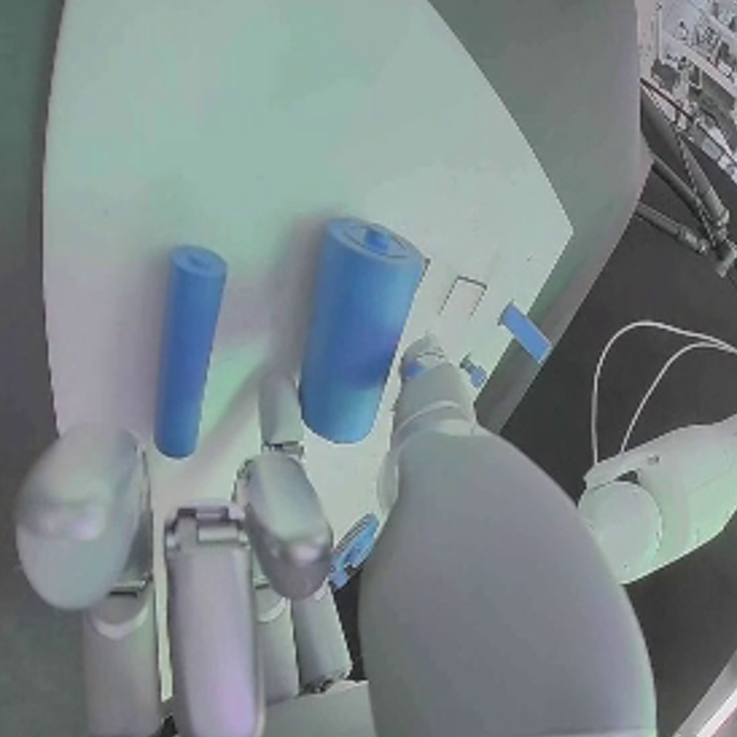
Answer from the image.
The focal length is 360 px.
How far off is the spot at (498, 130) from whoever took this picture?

about 6.3 in

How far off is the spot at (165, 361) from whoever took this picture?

about 3.5 in

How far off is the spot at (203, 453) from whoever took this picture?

about 5.0 in

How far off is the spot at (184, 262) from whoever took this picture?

about 3.2 in

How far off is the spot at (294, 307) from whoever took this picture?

about 5.0 in

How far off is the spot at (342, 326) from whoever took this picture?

about 4.4 in

